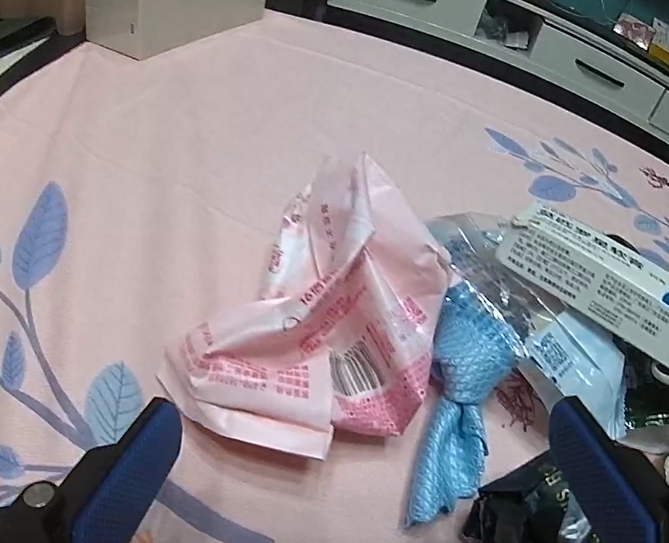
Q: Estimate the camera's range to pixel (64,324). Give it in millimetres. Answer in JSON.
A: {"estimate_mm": 175}
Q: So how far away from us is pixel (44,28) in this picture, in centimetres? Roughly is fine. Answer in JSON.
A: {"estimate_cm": 36}
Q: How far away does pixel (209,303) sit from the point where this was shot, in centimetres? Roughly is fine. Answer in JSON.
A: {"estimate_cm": 20}
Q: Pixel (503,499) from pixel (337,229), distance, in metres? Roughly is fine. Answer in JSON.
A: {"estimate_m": 0.11}
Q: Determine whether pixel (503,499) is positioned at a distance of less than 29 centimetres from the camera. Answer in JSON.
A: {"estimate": true}
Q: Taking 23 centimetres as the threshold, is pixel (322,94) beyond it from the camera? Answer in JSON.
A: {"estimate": true}
